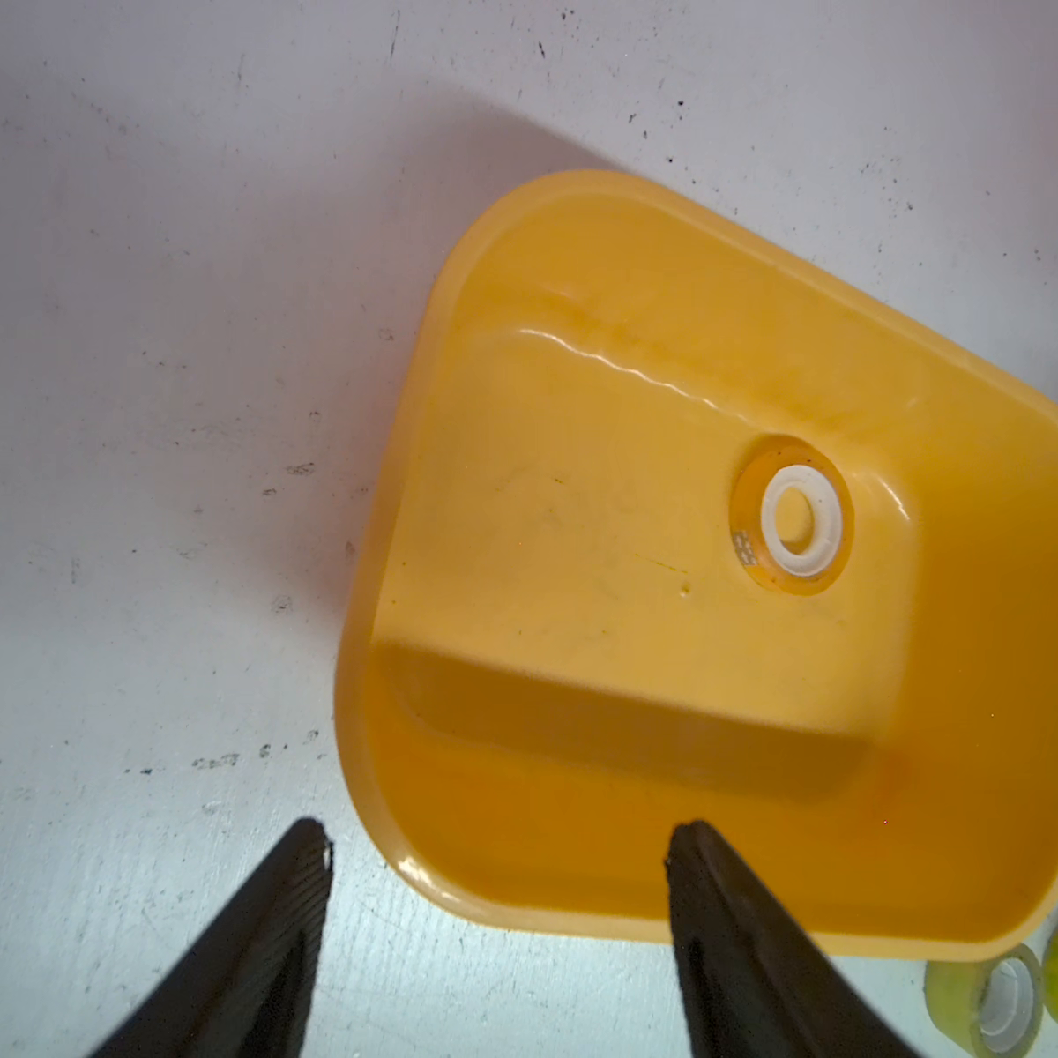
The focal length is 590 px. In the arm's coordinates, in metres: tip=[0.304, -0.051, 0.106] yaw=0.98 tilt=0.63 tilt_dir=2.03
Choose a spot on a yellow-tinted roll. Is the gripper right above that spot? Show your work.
Yellow-tinted roll: pixel (984, 997)
Spot straight below the gripper: (394, 717)
Offset right in the picture ≈ 0.248 m
Offset up in the picture ≈ -0.130 m
Picture right, in the arm's axes = (cos(yaw), sin(yaw)) = (cos(0.98), sin(0.98)) = (0.557, 0.830)
Picture up, in the arm's axes = (-sin(yaw), cos(yaw)) = (-0.830, 0.557)
Move = offset right × picture right + offset up × picture up = 0.248 × (0.557, 0.830) + (-0.130) × (-0.830, 0.557) = (0.246, 0.133) m
New position = tip + move = (0.304, -0.051) + (0.246, 0.133) = (0.550, 0.082) m
Distance to move = √(0.246² + 0.133²) = 0.280 m
Lined up (within 0.02 m)? 0.280 ≥ 0.02, so no
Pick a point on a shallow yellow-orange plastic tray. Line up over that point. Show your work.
Shallow yellow-orange plastic tray: pixel (591, 685)
Spot straight below the gripper: (394, 717)
Offset right in the picture ≈ 0.068 m
Offset up in the picture ≈ 0.004 m
Picture right, in the arm's axes = (cos(yaw), sin(yaw)) = (cos(0.98), sin(0.98)) = (0.557, 0.830)
Picture up, in the arm's axes = (-sin(yaw), cos(yaw)) = (-0.830, 0.557)
Move = offset right × picture right + offset up × picture up = 0.068 × (0.557, 0.830) + 0.004 × (-0.830, 0.557) = (0.035, 0.059) m
New position = tip + move = (0.304, -0.051) + (0.035, 0.059) = (0.339, 0.008) m
Distance to move = √(0.035² + 0.059²) = 0.069 m
Lined up to begin with (within 0.02 m)? 0.069 ≥ 0.02, so no
